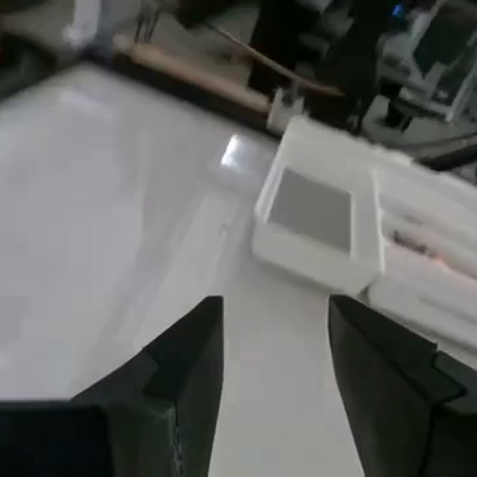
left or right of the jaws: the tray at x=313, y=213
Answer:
right
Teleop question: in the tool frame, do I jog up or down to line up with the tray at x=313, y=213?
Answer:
down
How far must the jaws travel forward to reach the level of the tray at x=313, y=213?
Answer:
0.385 meters
